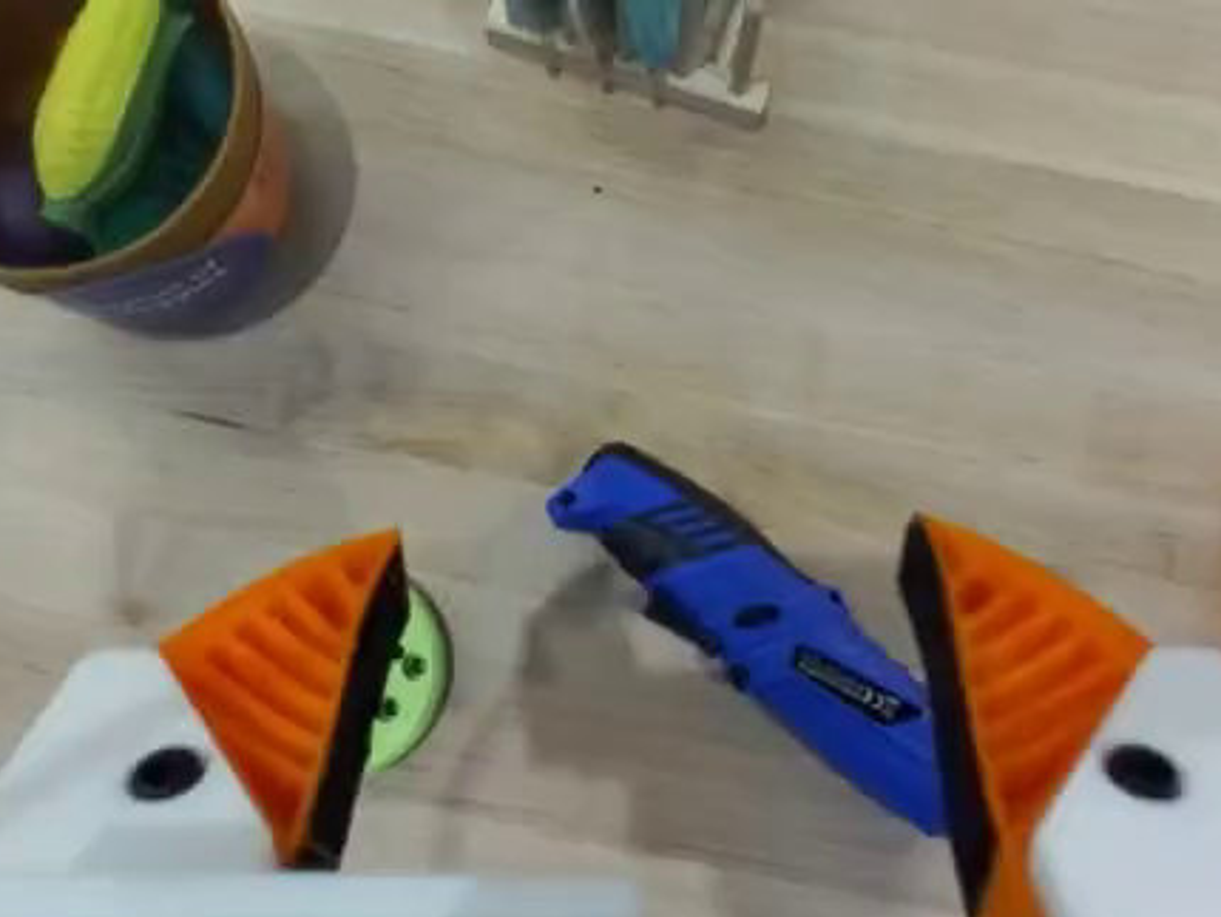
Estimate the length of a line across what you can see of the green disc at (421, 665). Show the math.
Physical size ≈ 6.0 cm
Endpoints: (395, 762), (436, 612)
Apparent size = √((436 - 395)² + (762 - 612)²) = 156 px
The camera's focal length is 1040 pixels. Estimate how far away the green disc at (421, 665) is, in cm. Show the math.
Distance from the camera = focal length · physical size / apparent size = 1040 · 6.0 / 156 = 40.0 cm
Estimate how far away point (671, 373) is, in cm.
44.4
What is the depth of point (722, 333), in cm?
44.6
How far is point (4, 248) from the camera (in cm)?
38.8
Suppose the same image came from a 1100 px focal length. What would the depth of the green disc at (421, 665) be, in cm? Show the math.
Distance from the camera = focal length · physical size / apparent size = 1100 · 6.0 / 156 = 42.3 cm
